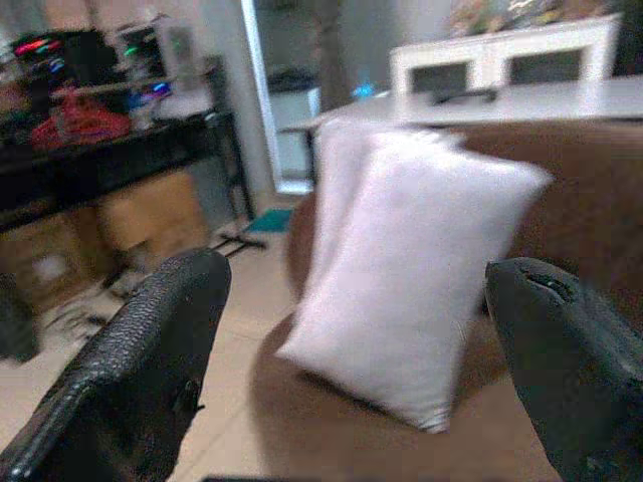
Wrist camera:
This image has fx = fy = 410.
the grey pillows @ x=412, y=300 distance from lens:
57 cm
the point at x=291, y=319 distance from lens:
91 cm
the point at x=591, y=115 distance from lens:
87 cm
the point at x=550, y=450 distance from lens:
8 cm
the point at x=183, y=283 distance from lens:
8 cm
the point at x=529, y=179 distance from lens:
58 cm
